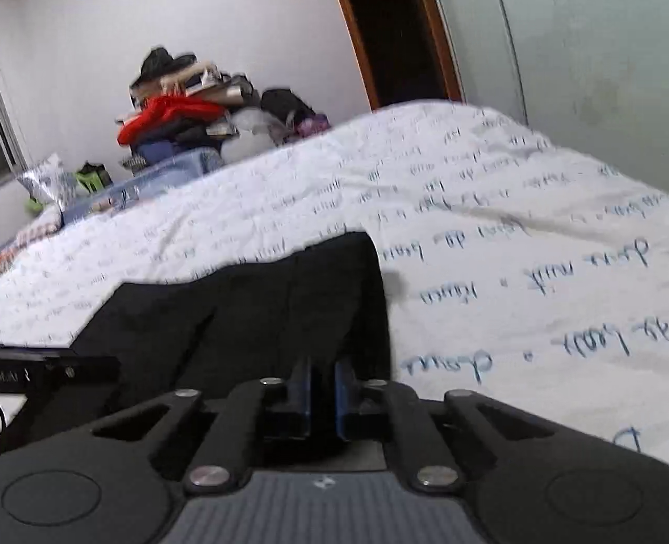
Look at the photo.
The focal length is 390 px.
Q1. How far away does the pants at (257, 315) sit from the point where this was shot?
[A] 0.235 metres
[B] 0.117 metres
[C] 0.083 metres
[D] 0.166 metres
A1. [A] 0.235 metres

Q2. At what distance from the camera does the point at (566, 217) appear?
[A] 0.245 metres
[B] 0.153 metres
[C] 0.392 metres
A2. [A] 0.245 metres

Q3. What is the Euclidean distance between the pants at (257, 315) and the point at (479, 137)?
[A] 0.116 metres
[B] 0.241 metres
[C] 0.349 metres
[D] 0.167 metres
A3. [C] 0.349 metres

Q4. Is the separation between the point at (221, 35) and the camera under 1.8 metres?
[A] No
[B] Yes
A4. [A] No

Q5. Give an estimate of the distance between the point at (566, 217) and the point at (56, 266).
[A] 0.840 metres
[B] 0.458 metres
A5. [A] 0.840 metres

Q6. Tell me the distance from the viewpoint to the point at (56, 266).
[A] 0.382 metres
[B] 1.105 metres
[C] 0.225 metres
[D] 0.650 metres
A6. [D] 0.650 metres

Q7. Which lies at the greater depth: the point at (455, 344) or the point at (243, 177)?
[A] the point at (243, 177)
[B] the point at (455, 344)
A7. [A] the point at (243, 177)

Q8. Give the depth of the point at (261, 410) relative to the camera.
[A] 0.169 metres
[B] 0.119 metres
[C] 0.060 metres
[D] 0.084 metres
A8. [D] 0.084 metres

